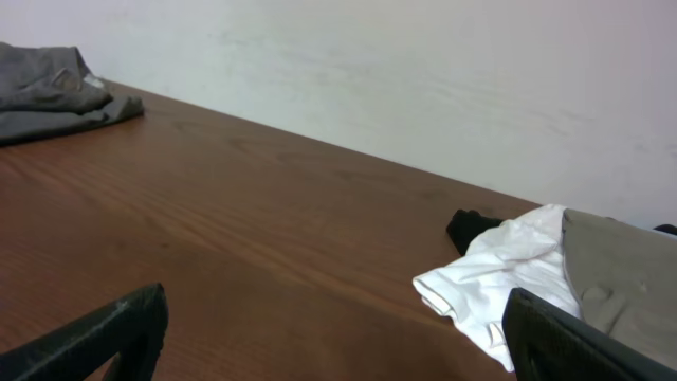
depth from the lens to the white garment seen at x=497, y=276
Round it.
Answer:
0.35 metres
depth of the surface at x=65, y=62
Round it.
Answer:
0.60 metres
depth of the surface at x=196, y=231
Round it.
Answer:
0.37 metres
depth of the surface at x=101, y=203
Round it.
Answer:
0.38 metres
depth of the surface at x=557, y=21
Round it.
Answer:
0.47 metres
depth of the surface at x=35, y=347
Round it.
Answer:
0.06 metres
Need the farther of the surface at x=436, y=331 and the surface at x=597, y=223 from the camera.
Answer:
the surface at x=597, y=223
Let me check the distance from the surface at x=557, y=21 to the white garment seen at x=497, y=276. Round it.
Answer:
0.37 metres
